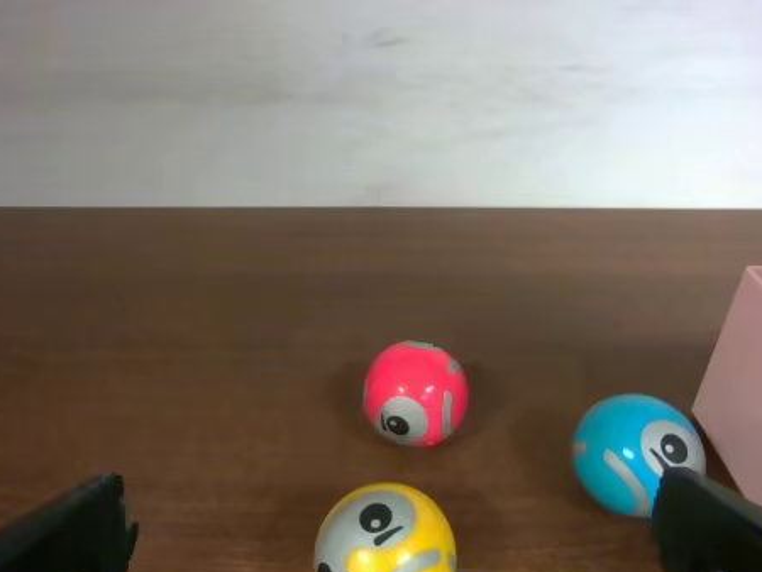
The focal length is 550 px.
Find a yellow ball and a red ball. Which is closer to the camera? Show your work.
Yellow ball: at (386, 544), depth ≈ 20.3 cm
Red ball: at (417, 383), depth ≈ 29.1 cm
Compare the depths: 20.3 < 29.1
Closer to the camera: yellow ball
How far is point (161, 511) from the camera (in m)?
0.283
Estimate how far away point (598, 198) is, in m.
0.606
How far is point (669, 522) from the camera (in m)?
0.091
